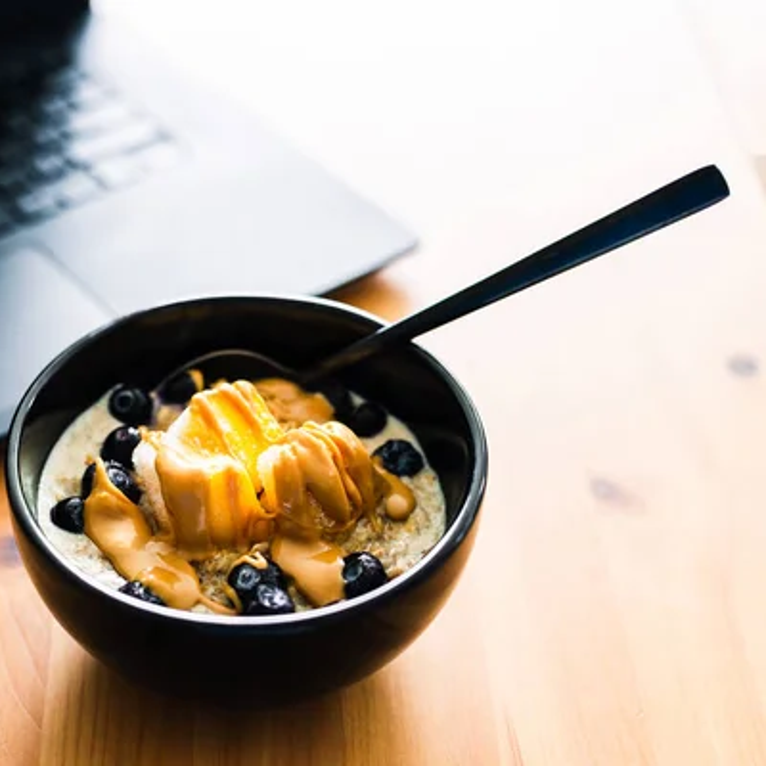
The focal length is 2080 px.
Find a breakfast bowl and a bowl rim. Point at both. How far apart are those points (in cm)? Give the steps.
Breakfast bowl: at (228, 636), depth ≈ 56.2 cm
Bowl rim: at (234, 619), depth ≈ 56.2 cm
Offset in the image plane ≈ 0.5 cm
Depth offset = 56.2 − 56.2 = 0.0 cm
Total distance = √(offset in the image plane² + depth offset²) = √(0.5² + 0.0²) = 0.5 cm
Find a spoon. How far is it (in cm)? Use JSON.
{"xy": [493, 284], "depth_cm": 62.4}
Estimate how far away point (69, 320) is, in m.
0.760
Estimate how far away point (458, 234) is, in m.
0.830
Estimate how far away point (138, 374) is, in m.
0.669
